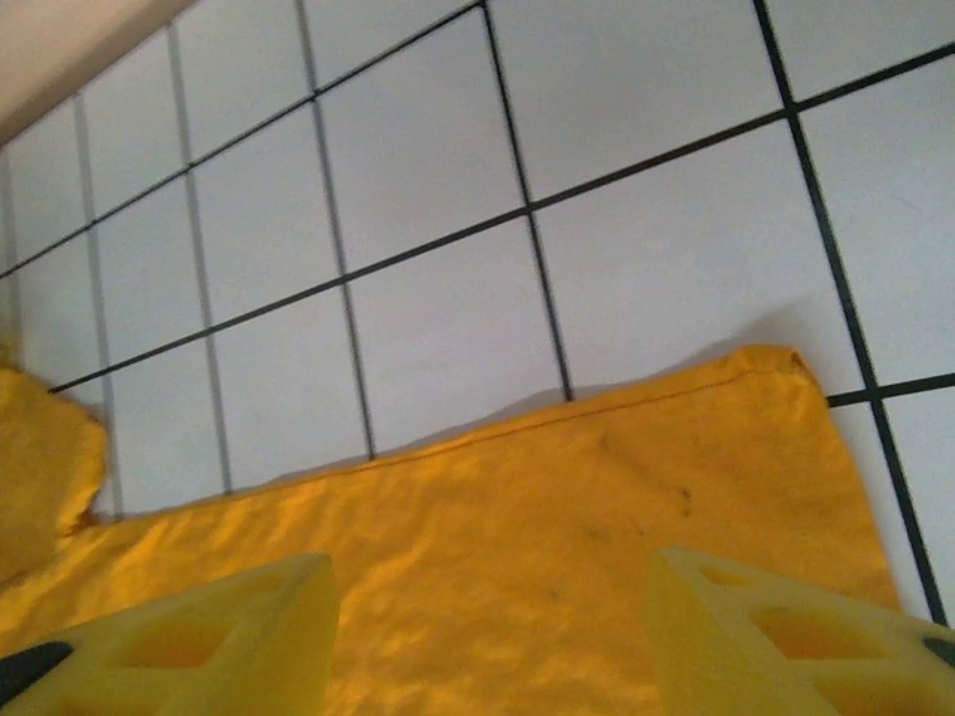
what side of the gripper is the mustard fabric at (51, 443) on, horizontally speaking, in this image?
left
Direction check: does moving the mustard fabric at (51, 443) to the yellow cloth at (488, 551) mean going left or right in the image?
right
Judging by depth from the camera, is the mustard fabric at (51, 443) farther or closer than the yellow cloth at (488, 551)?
farther
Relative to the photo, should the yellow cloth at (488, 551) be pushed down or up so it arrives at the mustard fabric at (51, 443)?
up
